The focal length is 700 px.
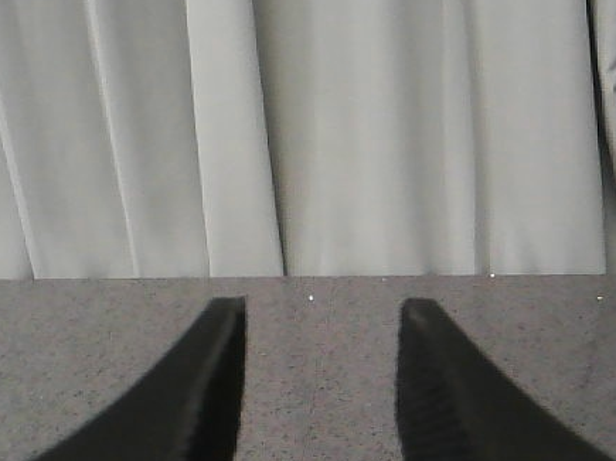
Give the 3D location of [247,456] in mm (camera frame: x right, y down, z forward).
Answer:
(-50, 186, 601)

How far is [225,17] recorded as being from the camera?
72.6cm

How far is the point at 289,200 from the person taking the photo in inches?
33.12

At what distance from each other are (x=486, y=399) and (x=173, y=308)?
0.756m

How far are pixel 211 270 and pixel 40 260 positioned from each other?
0.721 ft

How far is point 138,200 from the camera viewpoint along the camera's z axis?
846 mm

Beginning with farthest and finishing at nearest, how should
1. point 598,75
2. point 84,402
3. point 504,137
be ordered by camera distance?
point 504,137, point 598,75, point 84,402

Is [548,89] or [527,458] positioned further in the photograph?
[548,89]

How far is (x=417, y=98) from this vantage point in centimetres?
76.6

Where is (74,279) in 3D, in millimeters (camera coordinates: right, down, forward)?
(-295, 61, 904)

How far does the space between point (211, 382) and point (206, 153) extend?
0.728m

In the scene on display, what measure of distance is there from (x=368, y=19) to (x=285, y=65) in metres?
0.109

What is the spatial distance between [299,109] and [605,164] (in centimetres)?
35.1

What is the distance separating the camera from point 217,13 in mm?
726

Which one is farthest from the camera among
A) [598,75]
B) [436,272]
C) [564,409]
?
[436,272]

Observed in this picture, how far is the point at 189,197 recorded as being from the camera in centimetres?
84.9

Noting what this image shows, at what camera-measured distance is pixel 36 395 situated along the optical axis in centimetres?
69.6

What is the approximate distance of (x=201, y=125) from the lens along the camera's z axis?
793mm

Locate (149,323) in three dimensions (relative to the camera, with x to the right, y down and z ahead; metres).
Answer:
(-0.175, 0.102, 0.794)

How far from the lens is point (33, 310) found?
2.754 feet

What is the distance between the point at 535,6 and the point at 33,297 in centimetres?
66.6
